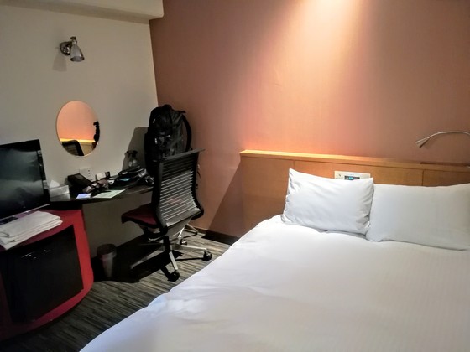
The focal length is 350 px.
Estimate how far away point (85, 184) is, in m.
2.764
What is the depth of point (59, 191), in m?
2.663
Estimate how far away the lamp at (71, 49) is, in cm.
266.8
